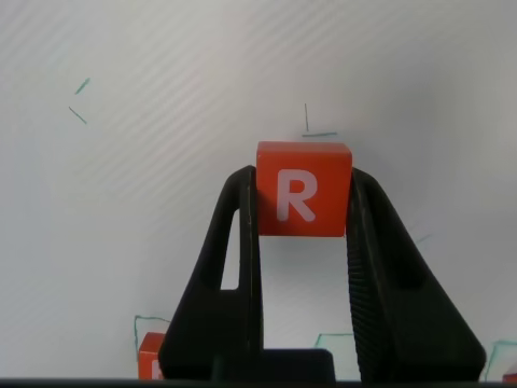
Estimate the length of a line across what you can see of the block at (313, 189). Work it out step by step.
Physical size ≈ 2.9 cm
Opposite edges: (257, 188), (348, 190)
Size in pixels = √((348 − 257)² + (190 − 188)²) = 91 px
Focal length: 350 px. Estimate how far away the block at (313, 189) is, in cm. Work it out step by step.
Depth = focal length × physical size / size in pixels = 350 × 2.9 / 91 = 11.2 cm
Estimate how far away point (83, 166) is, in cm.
17.1
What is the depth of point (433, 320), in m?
0.07
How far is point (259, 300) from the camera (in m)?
0.08
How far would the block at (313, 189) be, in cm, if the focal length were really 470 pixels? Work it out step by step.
Depth = focal length × physical size / size in pixels = 470 × 2.9 / 91 = 15.0 cm
